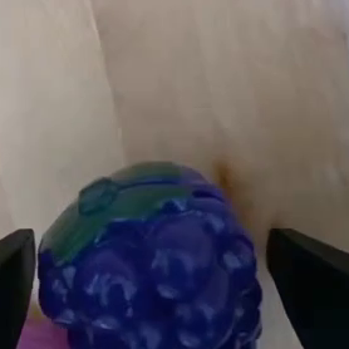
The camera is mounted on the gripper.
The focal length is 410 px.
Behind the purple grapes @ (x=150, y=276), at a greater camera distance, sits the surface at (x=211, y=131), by 3 centimetres.
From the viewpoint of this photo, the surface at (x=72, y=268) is 8 centimetres away.
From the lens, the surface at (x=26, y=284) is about 9 centimetres away.
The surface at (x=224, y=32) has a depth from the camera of 10 centimetres.
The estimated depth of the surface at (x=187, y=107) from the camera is 11 centimetres.
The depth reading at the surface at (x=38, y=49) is 11 centimetres.
